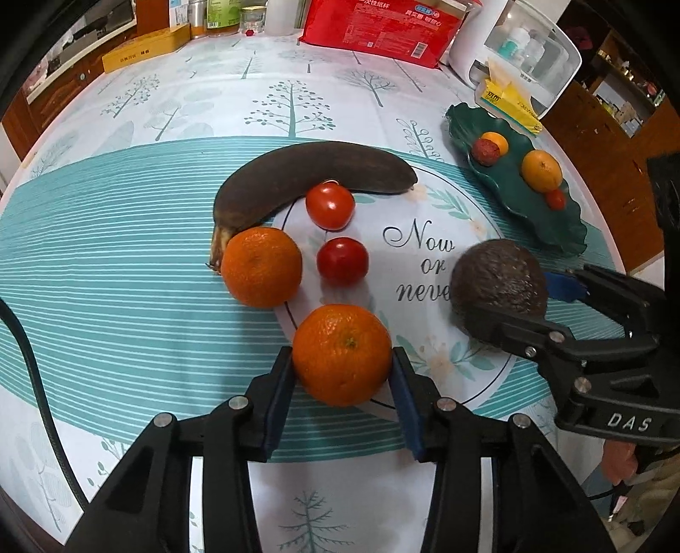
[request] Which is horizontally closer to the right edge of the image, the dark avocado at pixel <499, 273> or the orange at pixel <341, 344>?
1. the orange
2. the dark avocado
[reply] 2
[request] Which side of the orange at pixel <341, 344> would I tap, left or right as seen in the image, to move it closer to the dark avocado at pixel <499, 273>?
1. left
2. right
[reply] 1
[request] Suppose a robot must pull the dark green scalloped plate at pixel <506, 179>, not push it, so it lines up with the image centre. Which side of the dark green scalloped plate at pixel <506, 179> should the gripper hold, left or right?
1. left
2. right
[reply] 1
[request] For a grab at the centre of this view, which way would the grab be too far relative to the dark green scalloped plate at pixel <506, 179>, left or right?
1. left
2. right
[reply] 1
